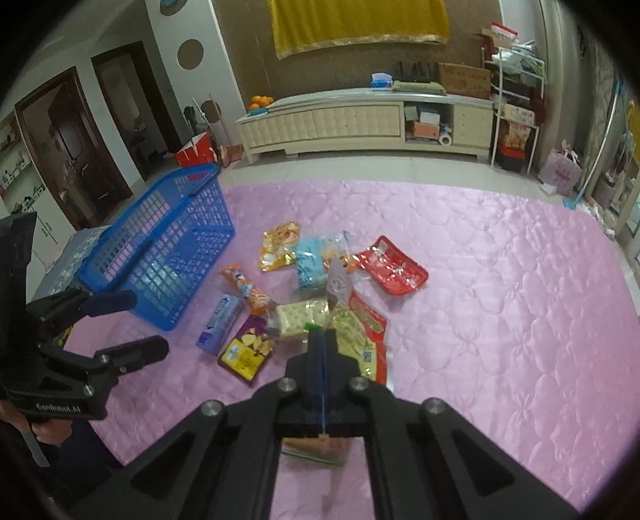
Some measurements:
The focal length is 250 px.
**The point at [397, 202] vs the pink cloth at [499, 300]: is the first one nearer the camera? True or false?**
False

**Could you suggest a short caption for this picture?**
Snack packets and a basket on a pink quilt

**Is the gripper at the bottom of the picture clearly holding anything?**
Not that I can clearly see

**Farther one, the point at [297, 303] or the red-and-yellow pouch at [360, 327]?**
The point at [297, 303]

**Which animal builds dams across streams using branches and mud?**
The beaver

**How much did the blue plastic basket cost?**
The photo doesn't show what the basket cost, so I can't tell.

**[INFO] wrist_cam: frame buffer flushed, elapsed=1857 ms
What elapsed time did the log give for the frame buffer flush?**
The log gives an elapsed time of 1857 ms.

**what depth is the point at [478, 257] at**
28.6 centimetres

